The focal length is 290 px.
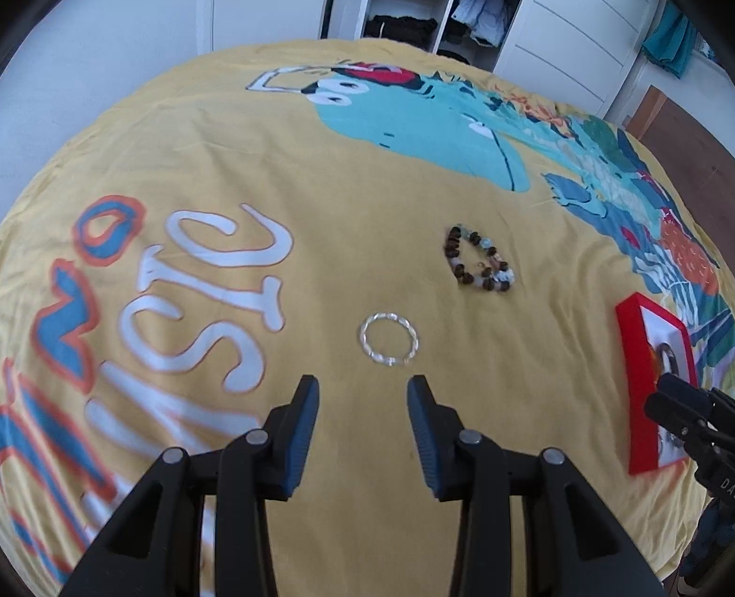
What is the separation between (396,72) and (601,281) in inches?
22.17

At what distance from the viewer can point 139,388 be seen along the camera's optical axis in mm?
127

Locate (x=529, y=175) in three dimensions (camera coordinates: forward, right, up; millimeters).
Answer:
(353, 241, 185)

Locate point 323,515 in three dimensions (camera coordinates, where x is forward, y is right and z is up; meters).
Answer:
(0.120, -0.023, -0.115)

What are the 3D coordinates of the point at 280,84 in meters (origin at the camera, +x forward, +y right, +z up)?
(0.379, -0.147, 0.369)

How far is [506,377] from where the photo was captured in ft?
0.622

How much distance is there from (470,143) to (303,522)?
461mm

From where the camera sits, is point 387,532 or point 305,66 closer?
point 387,532

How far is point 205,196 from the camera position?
0.696 feet

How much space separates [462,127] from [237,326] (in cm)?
43.5

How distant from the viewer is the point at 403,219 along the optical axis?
0.243 metres

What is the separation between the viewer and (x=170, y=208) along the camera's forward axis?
0.655ft

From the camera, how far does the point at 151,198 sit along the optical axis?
202 mm

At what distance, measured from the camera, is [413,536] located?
0.121 meters

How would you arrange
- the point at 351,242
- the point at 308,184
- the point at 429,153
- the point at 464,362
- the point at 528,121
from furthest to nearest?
the point at 528,121 > the point at 429,153 > the point at 308,184 > the point at 351,242 > the point at 464,362

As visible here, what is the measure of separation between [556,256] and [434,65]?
0.733m

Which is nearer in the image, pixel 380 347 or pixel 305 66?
pixel 380 347

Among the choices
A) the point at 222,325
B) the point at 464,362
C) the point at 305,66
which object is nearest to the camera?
the point at 222,325

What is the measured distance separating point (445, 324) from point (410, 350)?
0.035 metres

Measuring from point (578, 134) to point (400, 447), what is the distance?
103.5 cm

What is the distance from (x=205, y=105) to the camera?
31.0 centimetres

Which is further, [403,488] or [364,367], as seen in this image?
[364,367]

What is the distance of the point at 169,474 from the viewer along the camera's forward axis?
0.054 meters
